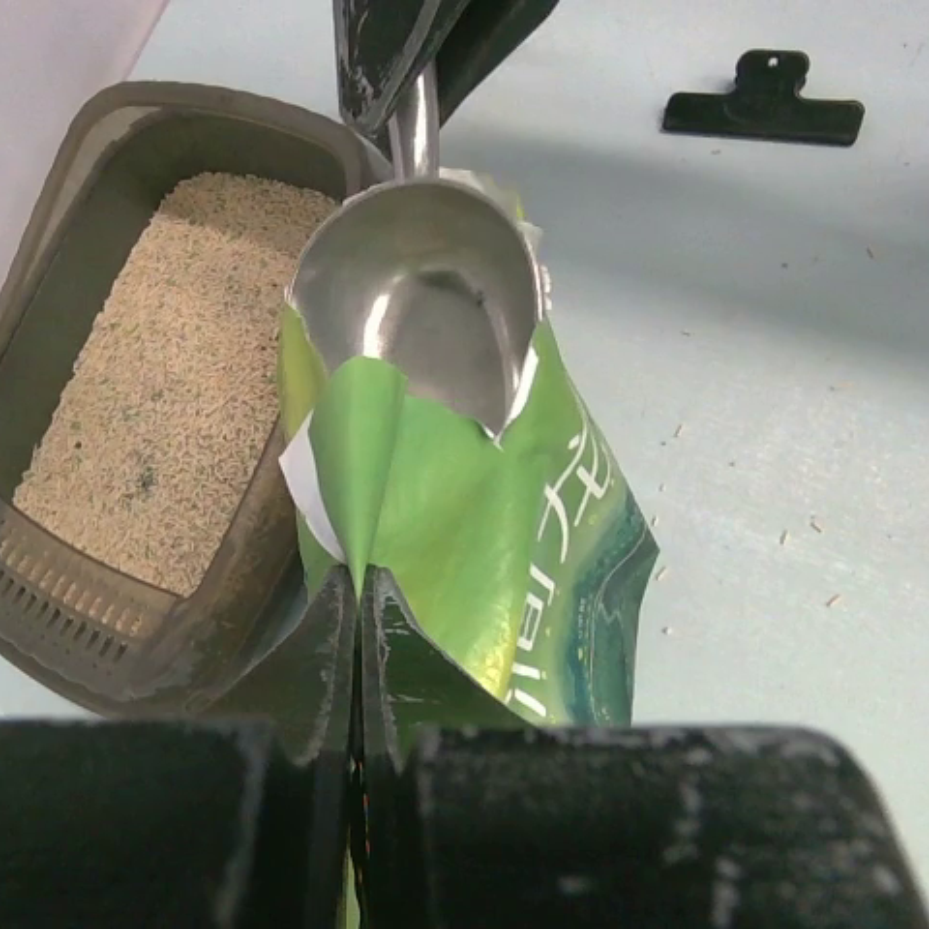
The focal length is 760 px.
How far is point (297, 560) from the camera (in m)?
0.395
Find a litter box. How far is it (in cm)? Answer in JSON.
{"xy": [115, 643], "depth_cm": 39.7}
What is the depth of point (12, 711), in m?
0.498
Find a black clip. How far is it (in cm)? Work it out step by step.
Position in the image: (769, 107)
Opposite edges: (762, 138), (768, 51)
Apparent size = sqrt((768 - 762)^2 + (138 - 51)^2) = 87 px
Actual size: about 4.6 cm
Depth = focal length * actual size / apparent size = 760 * 4.6 / 87 = 40.2 cm
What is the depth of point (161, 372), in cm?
51.4
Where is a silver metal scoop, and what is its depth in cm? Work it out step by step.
Position in the image: (415, 279)
Opposite edges: (342, 207), (539, 282)
Apparent size = sqrt((539 - 342)^2 + (282 - 207)^2) = 211 px
Actual size: about 6.1 cm
Depth = focal length * actual size / apparent size = 760 * 6.1 / 211 = 22.0 cm
